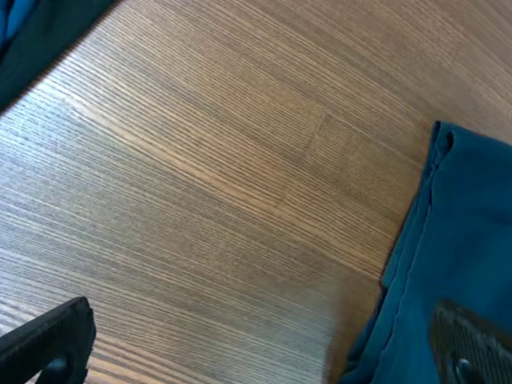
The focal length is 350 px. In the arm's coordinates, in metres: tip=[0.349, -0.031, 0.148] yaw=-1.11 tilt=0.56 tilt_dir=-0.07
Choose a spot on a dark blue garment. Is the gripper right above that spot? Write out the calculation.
Dark blue garment: pixel (499, 249)
Where the gripper would land: (193, 243)
Error right in the image ≈ 0.286 m
Error up in the image ≈ -0.011 m
Image right, in the arm's axes = (cos(yaw), sin(yaw)) = (cos(-1.11), sin(-1.11)) = (0.445, -0.896)
Image up, in the arm's axes = (-sin(yaw), cos(yaw)) = (0.896, 0.445)
Move = error right × image right + error up × image up = 0.286 × (0.445, -0.896) + (-0.011) × (0.896, 0.445) = (0.117, -0.261) m
New position = tip + move = (0.349, -0.031) + (0.117, -0.261) = (0.466, -0.292) m
Length of the move = √(0.117² + (-0.261)²) = 0.286 m
Lined up (within 0.02 m)? 0.286 ≥ 0.02, so no
